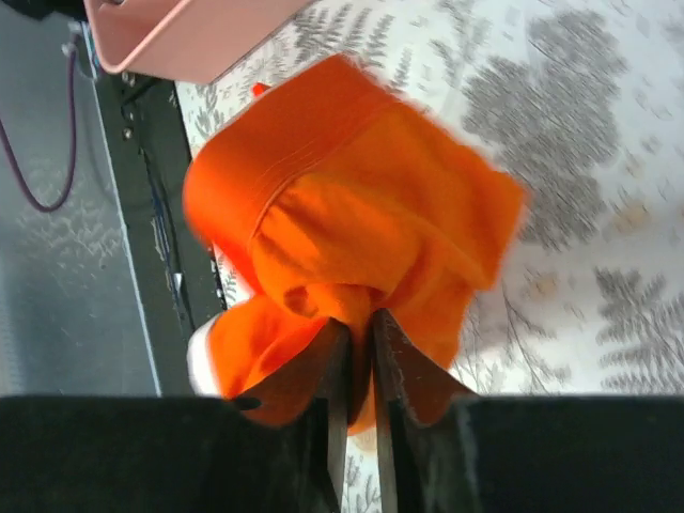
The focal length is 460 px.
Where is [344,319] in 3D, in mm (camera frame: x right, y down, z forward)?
(1, 17, 125)

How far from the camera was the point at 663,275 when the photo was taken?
22.8 centimetres

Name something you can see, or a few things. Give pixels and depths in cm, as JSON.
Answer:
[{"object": "pink tray", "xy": [174, 32], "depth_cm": 32.7}, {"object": "orange underwear", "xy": [356, 203], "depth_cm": 13.3}]

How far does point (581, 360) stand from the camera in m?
0.25

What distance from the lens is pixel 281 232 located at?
129 millimetres

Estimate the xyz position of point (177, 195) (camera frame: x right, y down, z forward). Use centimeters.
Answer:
(-15.7, -5.9, 45.4)

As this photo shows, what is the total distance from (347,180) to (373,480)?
278 mm

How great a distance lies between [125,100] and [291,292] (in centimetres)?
44.9

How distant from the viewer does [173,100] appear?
450 mm

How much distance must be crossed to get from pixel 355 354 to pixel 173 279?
0.38 meters

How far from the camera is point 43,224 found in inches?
24.16

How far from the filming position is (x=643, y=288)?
23.3 cm

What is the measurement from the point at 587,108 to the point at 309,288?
0.671 feet

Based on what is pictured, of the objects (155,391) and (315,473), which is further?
(155,391)

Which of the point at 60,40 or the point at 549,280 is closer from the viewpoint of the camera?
the point at 549,280

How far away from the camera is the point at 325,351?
0.340 ft

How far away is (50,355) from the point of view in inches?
24.51

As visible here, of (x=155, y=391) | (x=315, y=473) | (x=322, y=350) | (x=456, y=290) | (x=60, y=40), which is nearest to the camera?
(x=315, y=473)
